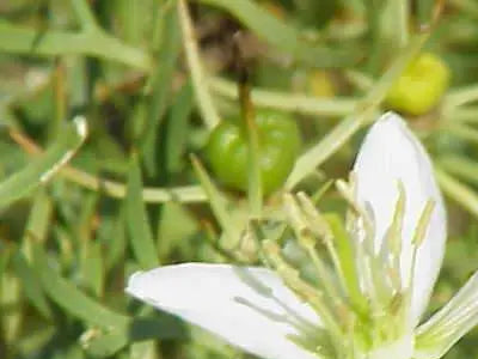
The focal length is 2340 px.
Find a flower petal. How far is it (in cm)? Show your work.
Pixel: (418, 187)
Edge pixels: (380, 117), (423, 311)
Size in pixels = sqrt((423 - 380)^2 + (311 - 117)^2) = 199 px
True size ≈ 1.4 cm
Depth = focal length * true size / size in pixels = 2340 * 1.4 / 199 = 16.5 cm
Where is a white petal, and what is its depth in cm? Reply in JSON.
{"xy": [240, 311], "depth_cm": 16.2}
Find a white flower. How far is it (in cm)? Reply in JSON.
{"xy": [371, 315], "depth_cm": 16.4}
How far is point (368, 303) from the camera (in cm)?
16.7
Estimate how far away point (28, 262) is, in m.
0.181
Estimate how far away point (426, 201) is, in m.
0.169
